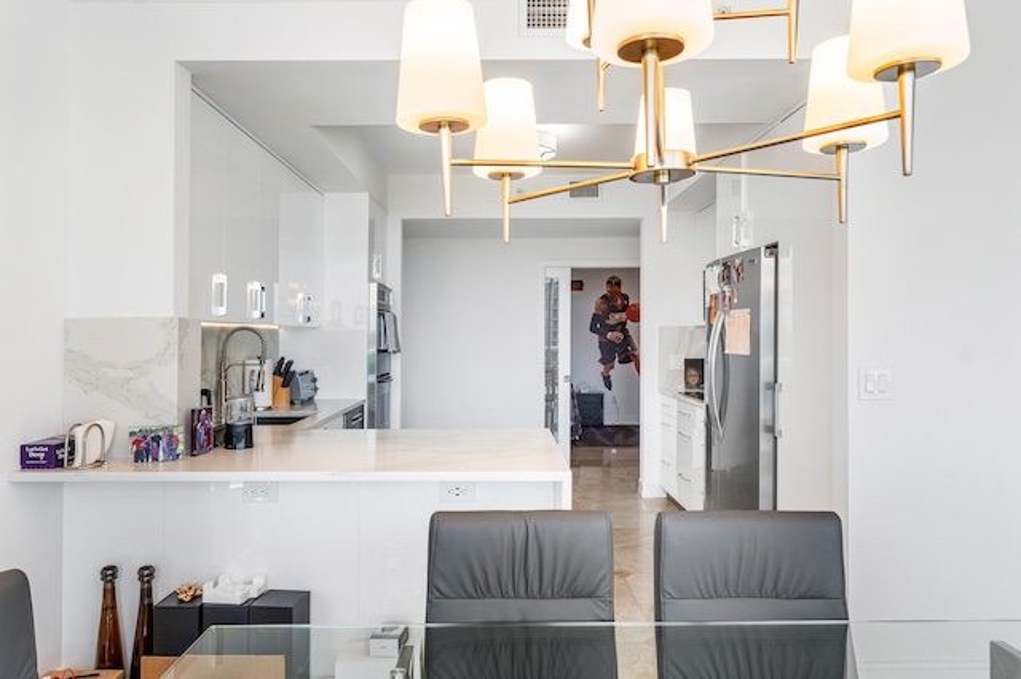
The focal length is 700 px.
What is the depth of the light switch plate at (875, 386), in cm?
263.9
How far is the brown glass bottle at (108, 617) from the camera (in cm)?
241.2
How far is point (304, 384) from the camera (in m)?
4.701
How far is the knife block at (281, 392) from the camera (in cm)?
455.5
